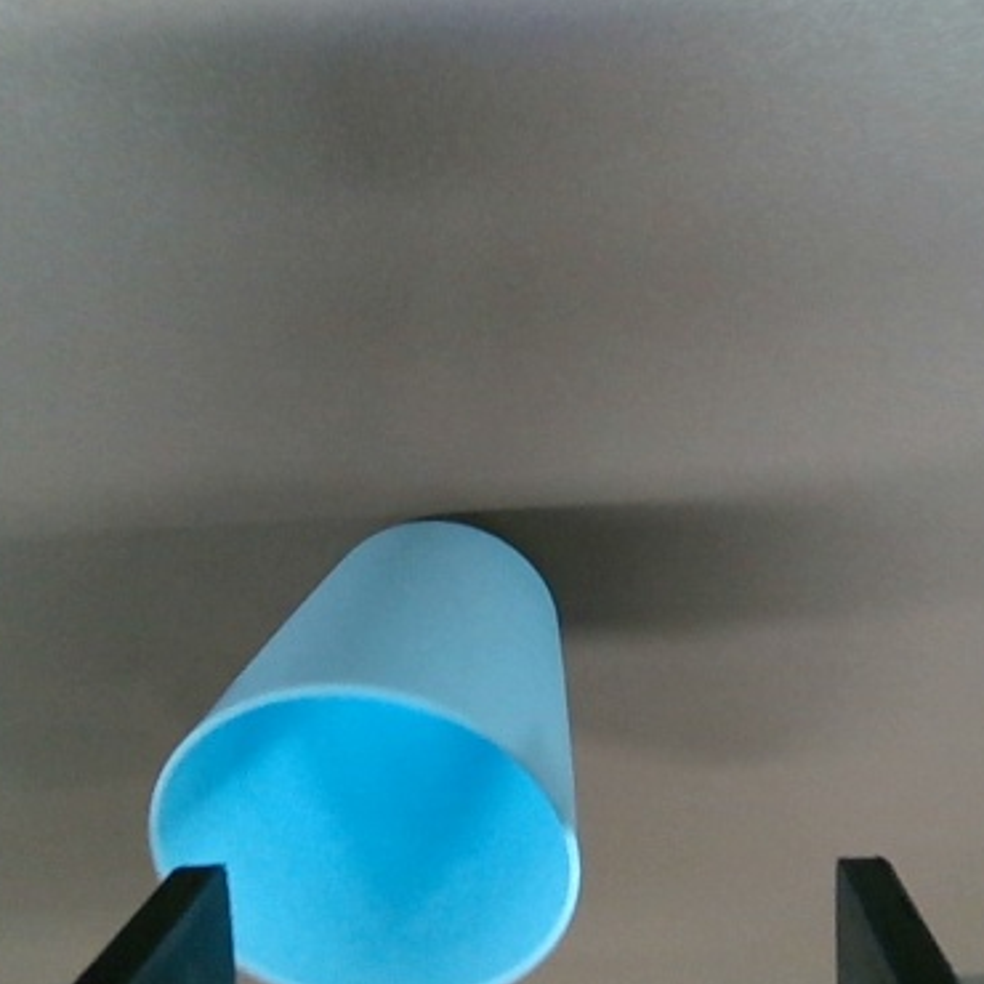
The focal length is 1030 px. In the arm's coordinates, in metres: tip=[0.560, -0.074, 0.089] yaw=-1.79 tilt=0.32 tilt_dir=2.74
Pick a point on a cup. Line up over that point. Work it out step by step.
Cup: at (376, 785)
Where the gripper would land: (549, 787)
Gap right in the image ≈ -0.047 m
Gap up in the image ≈ -0.041 m
Image right, in the arm's axes = (cos(yaw), sin(yaw)) = (cos(-1.79), sin(-1.79)) = (-0.217, -0.976)
Image up, in the arm's axes = (-sin(yaw), cos(yaw)) = (0.976, -0.217)
Move = gap right × image right + gap up × image up = -0.047 × (-0.217, -0.976) + (-0.041) × (0.976, -0.217) = (-0.030, 0.055) m
Goal = tip + move = (0.560, -0.074) + (-0.030, 0.055) = (0.530, -0.019) m
Length of the move = √((-0.030)² + 0.055²) = 0.063 m
Lined up before the move (within 0.02 m)? 0.063 ≥ 0.02, so no
